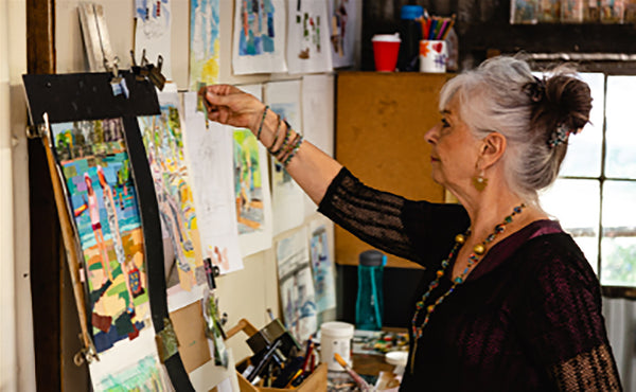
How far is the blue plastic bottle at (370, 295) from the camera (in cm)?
310.9
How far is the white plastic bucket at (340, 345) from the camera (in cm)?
250.4
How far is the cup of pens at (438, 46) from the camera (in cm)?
305.9
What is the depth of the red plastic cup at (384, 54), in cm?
308.6
